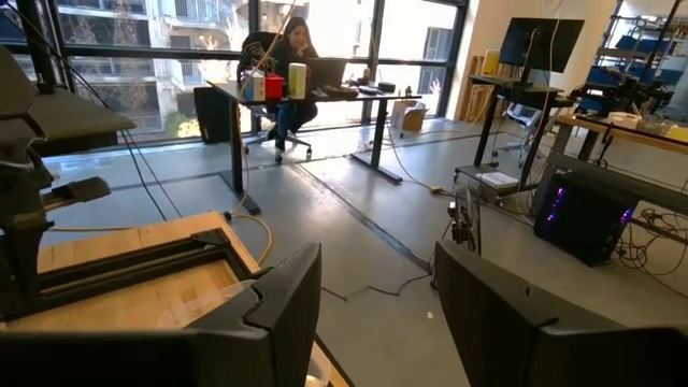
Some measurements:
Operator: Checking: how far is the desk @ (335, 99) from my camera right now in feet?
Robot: 8.3
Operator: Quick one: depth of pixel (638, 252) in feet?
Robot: 7.9
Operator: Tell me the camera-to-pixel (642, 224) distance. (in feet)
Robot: 7.7
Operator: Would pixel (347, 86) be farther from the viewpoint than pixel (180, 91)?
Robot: no
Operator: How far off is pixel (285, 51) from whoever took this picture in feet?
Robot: 8.8
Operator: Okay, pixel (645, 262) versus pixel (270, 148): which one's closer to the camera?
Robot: pixel (645, 262)
